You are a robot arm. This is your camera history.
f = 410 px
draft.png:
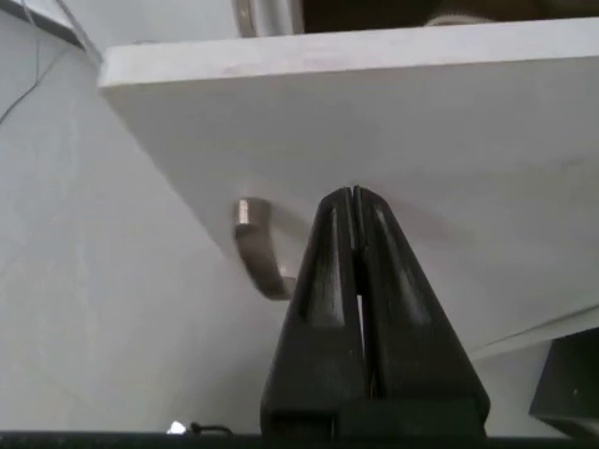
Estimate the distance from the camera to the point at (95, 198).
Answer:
About 108 cm
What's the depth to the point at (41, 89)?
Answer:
About 128 cm
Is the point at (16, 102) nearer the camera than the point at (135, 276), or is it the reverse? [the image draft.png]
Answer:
The point at (135, 276)
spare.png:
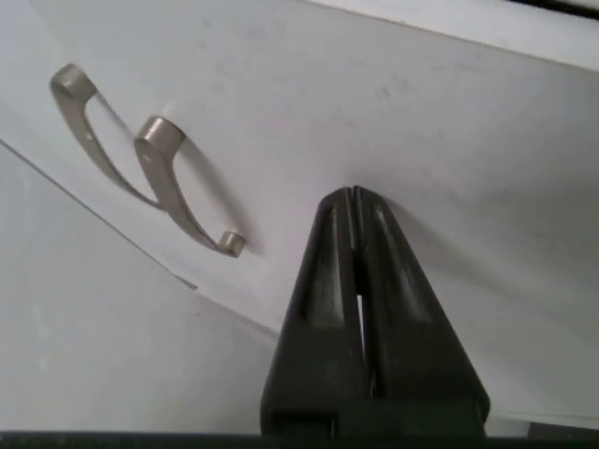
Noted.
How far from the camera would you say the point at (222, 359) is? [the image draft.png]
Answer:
About 88 cm
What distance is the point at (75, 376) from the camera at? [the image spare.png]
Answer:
About 89 cm
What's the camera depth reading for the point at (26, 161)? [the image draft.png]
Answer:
About 117 cm
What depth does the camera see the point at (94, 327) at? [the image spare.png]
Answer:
About 93 cm
